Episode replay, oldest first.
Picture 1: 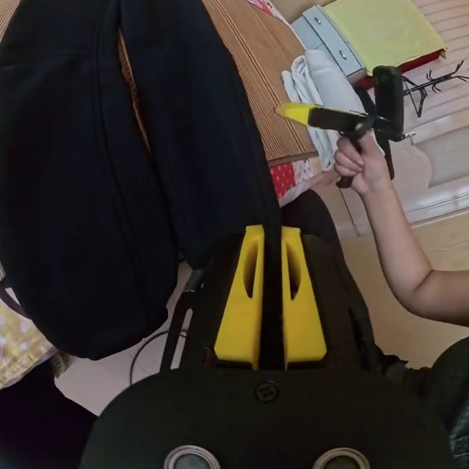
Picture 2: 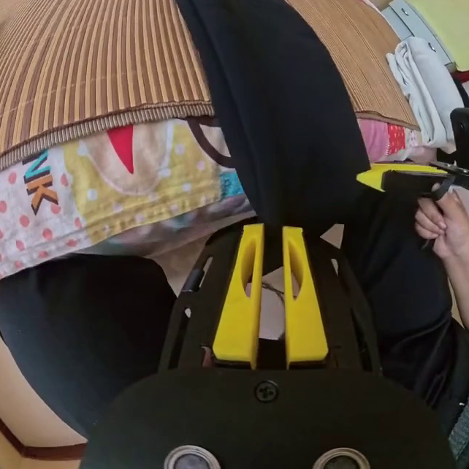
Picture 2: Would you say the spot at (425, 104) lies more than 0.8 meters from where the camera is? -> no
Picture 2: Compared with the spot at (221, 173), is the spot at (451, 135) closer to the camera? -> no
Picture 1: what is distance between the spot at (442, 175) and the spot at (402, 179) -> Going straight from the spot at (442, 175) to the spot at (402, 179) covers 0.46 meters.
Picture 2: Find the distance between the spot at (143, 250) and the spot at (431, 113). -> distance from the spot at (143, 250) to the spot at (431, 113) is roughly 0.71 meters
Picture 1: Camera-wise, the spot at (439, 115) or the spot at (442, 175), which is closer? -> The nearer to the camera, of the spot at (439, 115) and the spot at (442, 175), is the spot at (439, 115).
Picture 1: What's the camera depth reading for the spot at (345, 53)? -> The depth of the spot at (345, 53) is 1.14 meters.
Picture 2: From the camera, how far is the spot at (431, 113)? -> Relative to the camera, the spot at (431, 113) sits at a depth of 0.32 meters.
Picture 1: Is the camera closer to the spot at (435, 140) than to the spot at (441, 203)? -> yes
